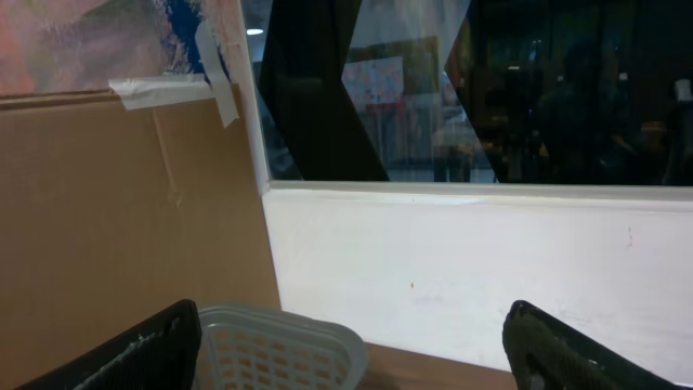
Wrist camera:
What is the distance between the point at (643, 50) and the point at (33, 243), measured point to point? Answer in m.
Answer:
0.876m
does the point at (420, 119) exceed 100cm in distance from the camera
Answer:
no
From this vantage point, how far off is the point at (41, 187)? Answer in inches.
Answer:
16.9in
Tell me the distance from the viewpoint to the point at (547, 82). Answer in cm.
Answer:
58.1cm
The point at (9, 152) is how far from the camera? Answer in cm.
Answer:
40.1cm
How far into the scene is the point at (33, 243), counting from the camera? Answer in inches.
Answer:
16.6in
